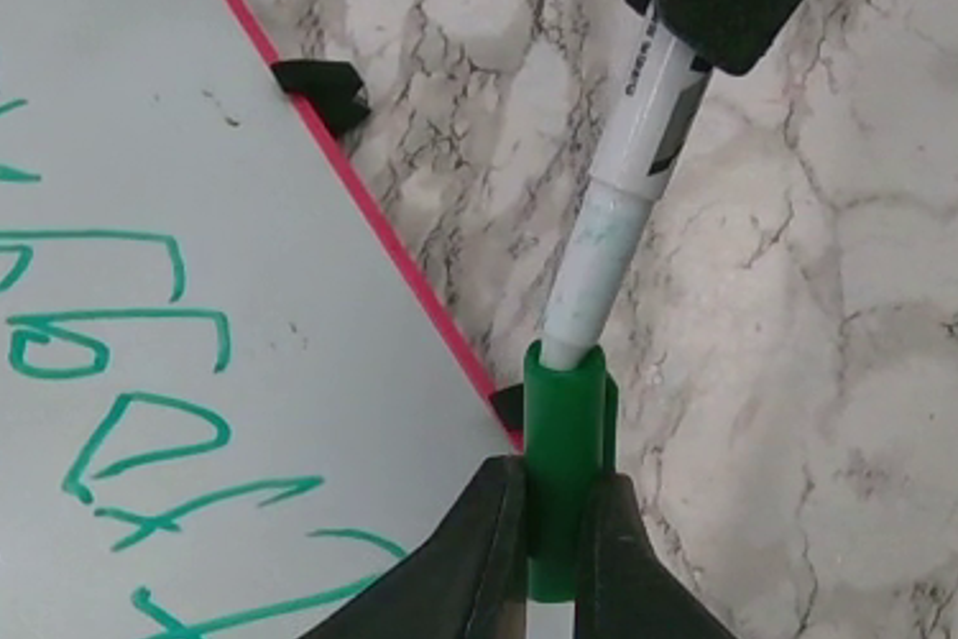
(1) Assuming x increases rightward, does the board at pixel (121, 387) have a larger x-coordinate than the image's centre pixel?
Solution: no
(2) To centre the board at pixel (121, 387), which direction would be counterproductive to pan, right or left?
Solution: right
